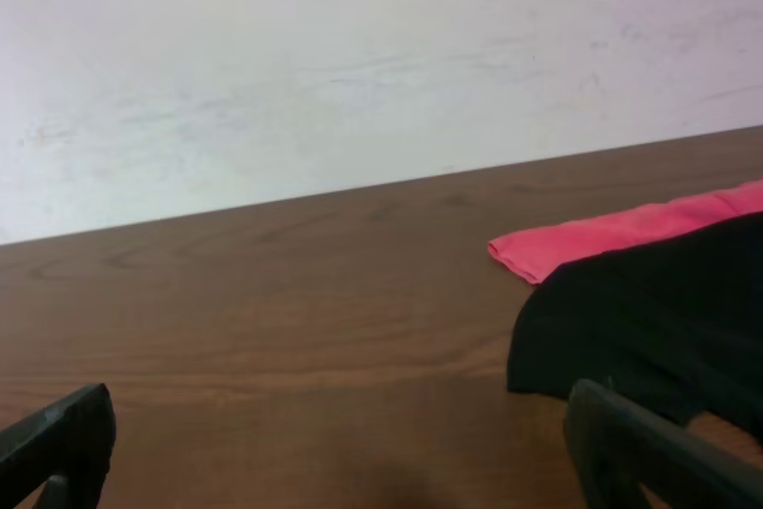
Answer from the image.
Q1. To grab the black fabric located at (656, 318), do I steer left or right?
A1. right

Q2. What is the forward (approach-axis) distance from the jaw tips to the black fabric (cm)? No need to be exact. Leave out the unit.
A2. 19

